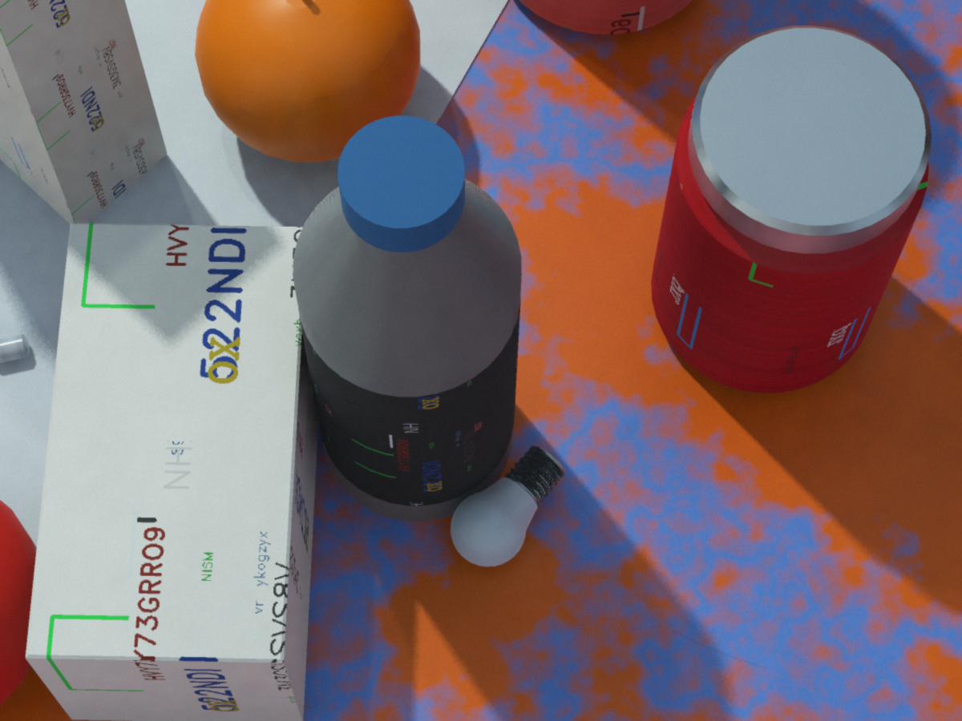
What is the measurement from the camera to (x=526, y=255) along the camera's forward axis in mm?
682

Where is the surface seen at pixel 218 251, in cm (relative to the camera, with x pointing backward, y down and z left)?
(-60.1, -3.1, 7.5)

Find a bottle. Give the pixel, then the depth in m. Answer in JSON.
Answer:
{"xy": [410, 323], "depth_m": 0.526}

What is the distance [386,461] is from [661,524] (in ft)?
0.318

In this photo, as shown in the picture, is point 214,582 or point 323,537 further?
point 323,537

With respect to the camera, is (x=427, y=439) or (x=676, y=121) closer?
(x=427, y=439)

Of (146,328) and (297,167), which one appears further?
(297,167)

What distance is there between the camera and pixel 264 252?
601mm

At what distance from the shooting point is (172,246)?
0.602m

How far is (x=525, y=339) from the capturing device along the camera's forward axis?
0.671 meters

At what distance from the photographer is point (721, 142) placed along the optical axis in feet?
1.870

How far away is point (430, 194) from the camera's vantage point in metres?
0.497

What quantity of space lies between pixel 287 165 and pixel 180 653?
0.197 metres

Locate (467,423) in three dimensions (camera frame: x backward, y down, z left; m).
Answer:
(-0.582, 0.017, 0.004)

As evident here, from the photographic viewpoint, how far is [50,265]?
67.9 centimetres

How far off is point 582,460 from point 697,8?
6.62 inches

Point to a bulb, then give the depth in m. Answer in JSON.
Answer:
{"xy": [504, 509], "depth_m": 0.626}

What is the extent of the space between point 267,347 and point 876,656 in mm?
204

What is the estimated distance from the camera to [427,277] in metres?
0.517
